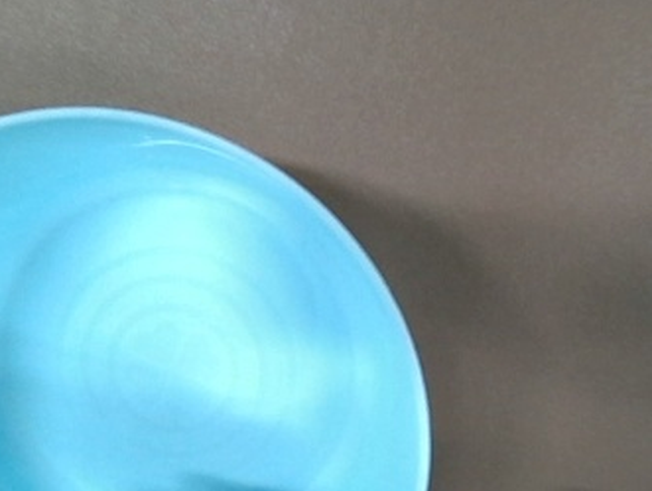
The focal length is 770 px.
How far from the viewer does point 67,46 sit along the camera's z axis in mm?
175

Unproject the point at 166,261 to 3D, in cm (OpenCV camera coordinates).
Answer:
(-3.5, 0.4, 17.0)

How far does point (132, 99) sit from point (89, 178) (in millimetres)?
27

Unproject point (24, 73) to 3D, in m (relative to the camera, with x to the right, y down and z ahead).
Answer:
(-0.068, -0.039, 0.177)

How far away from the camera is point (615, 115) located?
0.167 m

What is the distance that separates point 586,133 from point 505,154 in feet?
0.061

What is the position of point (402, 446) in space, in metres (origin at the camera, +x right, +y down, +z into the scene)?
(0.015, 0.039, 0.146)

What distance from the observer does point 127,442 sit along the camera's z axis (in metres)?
0.180

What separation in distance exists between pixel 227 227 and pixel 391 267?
3.9 cm

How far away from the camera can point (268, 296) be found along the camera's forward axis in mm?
170

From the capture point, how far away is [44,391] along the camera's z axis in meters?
0.178

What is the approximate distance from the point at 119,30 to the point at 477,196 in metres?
0.088

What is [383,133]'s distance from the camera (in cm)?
17.2

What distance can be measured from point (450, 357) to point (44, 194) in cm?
9.6

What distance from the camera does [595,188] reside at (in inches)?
6.67

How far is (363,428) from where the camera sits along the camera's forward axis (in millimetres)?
161

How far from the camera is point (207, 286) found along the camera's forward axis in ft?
0.560

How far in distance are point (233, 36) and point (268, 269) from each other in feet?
0.171
